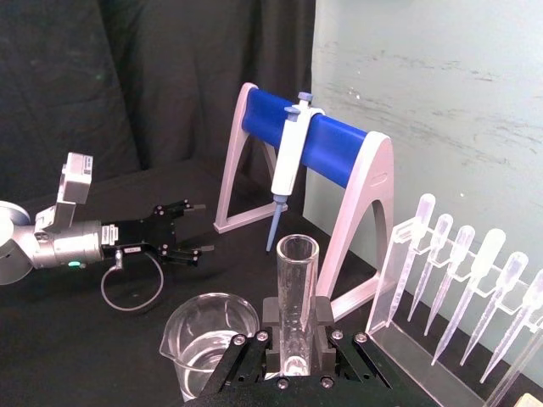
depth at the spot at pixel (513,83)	22.6 in
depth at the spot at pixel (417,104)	28.6 in
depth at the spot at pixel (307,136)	17.5 in
